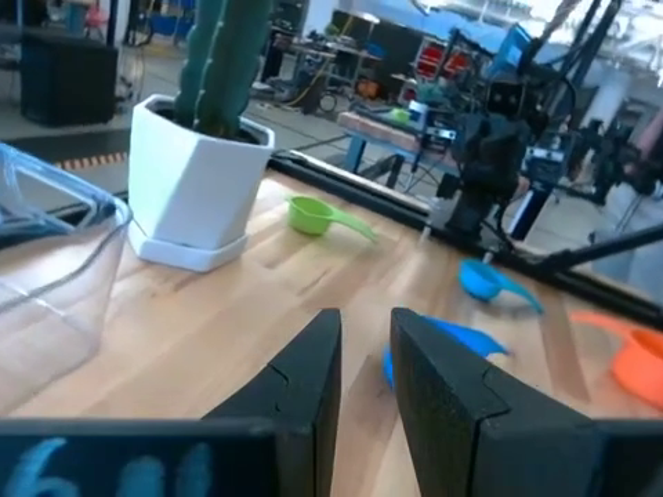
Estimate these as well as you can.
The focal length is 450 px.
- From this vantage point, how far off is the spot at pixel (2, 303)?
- approx. 13.1 inches
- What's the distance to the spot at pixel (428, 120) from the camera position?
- approx. 23.7 inches
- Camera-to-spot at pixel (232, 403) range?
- approx. 2.4 inches
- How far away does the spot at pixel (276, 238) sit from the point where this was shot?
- approx. 22.8 inches
